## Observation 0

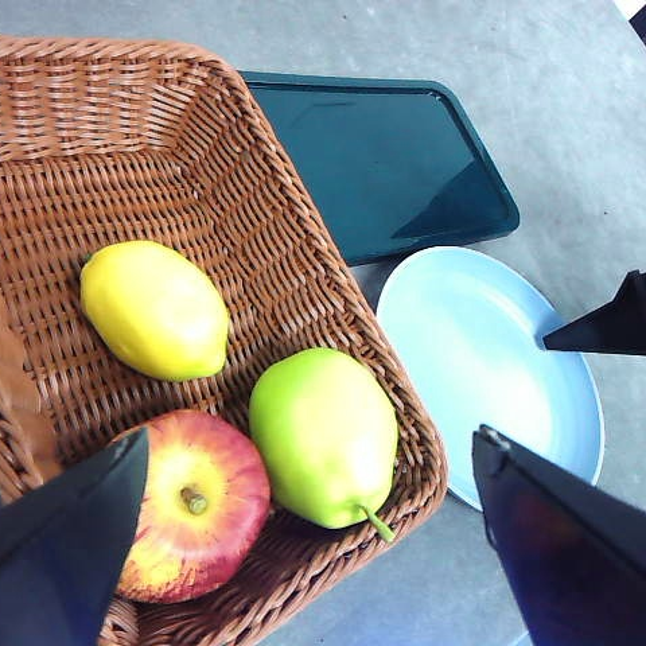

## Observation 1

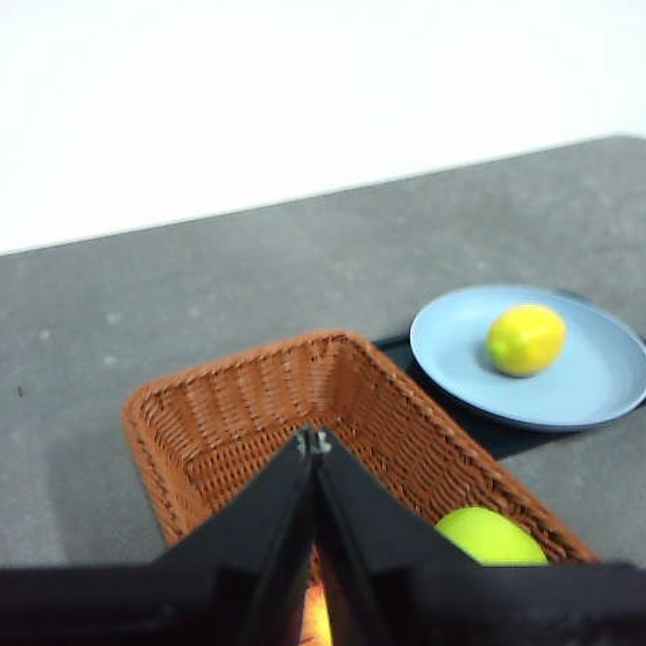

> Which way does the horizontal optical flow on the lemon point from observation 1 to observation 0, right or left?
left
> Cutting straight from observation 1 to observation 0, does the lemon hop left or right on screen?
left
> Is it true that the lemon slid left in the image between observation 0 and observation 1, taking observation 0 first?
no
